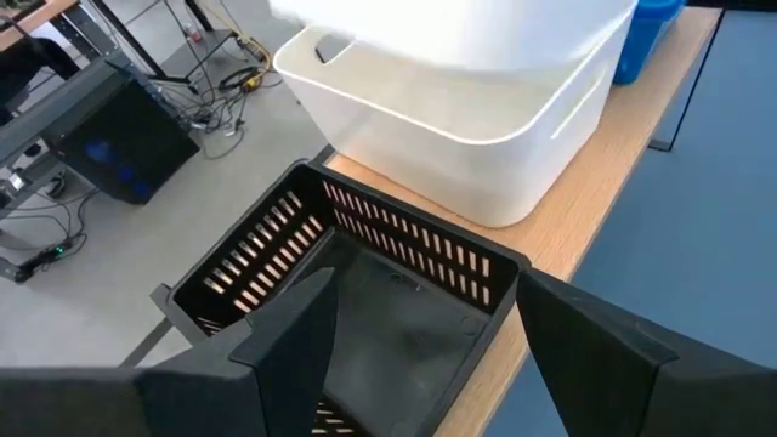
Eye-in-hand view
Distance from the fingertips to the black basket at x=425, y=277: 11.5 centimetres.
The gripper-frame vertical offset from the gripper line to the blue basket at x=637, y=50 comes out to 7.4 centimetres up.
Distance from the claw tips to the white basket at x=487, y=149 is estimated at 8.5 centimetres.
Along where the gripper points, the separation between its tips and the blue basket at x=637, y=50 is 17.5 centimetres.
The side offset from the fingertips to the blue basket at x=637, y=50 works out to 14.7 centimetres to the right.
